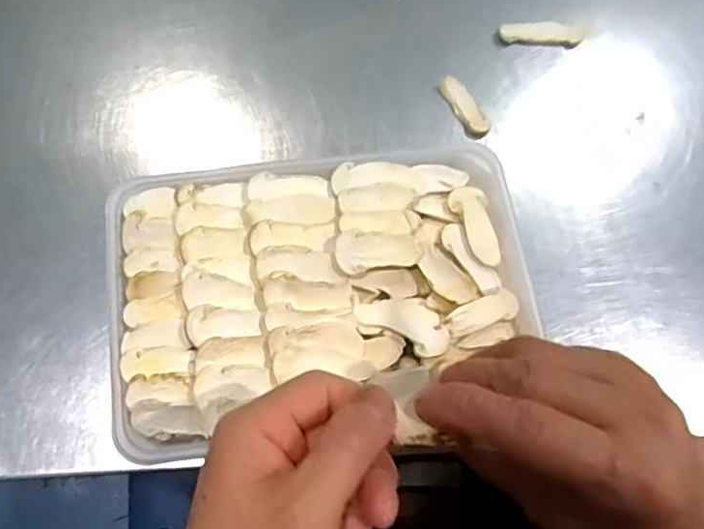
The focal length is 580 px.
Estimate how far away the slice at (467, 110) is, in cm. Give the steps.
Endpoints: (444, 76), (485, 137)
True size ~ 4.8 cm
Size in pixels = sqrt((485 - 444)**2 + (137 - 76)**2) = 73 px
Depth = focal length * true size / size in pixels = 580 * 4.8 / 73 = 38.1 cm
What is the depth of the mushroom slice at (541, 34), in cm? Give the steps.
Endpoints: (496, 32), (586, 37)
True size ~ 6.2 cm
Size in pixels = sqrt((586 - 496)**2 + (37 - 32)**2) = 90 px
Depth = focal length * true size / size in pixels = 580 * 6.2 / 90 = 40.0 cm
